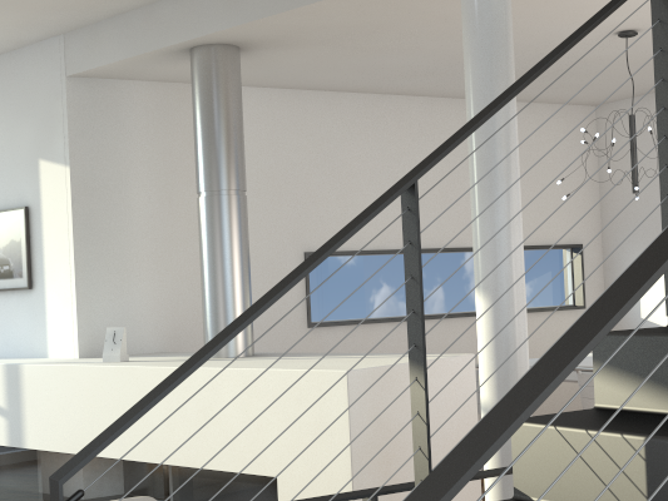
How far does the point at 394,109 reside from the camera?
20.8 ft

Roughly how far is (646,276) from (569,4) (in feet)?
11.1

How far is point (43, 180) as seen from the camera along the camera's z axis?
5.46m

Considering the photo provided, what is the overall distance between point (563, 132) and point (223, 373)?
361 cm

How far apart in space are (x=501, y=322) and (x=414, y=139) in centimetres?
328

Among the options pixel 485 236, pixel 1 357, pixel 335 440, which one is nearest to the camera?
pixel 485 236

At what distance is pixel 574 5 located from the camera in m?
4.48

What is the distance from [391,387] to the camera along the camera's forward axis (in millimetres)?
3897

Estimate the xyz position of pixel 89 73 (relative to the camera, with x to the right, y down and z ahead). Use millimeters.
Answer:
(-1162, -842, 5277)

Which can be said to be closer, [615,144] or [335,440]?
[335,440]

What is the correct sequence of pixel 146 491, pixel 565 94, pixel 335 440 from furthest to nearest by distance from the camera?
pixel 565 94 > pixel 146 491 > pixel 335 440

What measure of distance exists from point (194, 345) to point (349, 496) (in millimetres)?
3484

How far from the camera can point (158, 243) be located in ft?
18.1

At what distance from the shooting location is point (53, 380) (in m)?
4.88

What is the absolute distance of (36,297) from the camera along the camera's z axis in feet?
18.1

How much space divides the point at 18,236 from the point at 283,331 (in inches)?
57.2

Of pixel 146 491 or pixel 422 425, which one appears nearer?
pixel 422 425

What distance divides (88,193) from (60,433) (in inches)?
47.0

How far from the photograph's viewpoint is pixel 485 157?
3.24 m

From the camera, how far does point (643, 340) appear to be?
2341 mm

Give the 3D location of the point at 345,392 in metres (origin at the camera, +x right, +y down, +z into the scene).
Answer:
(0.04, 0.48, 3.74)

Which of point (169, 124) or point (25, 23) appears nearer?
point (25, 23)

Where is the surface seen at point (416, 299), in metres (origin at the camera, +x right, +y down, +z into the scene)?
(0.16, 0.10, 2.17)
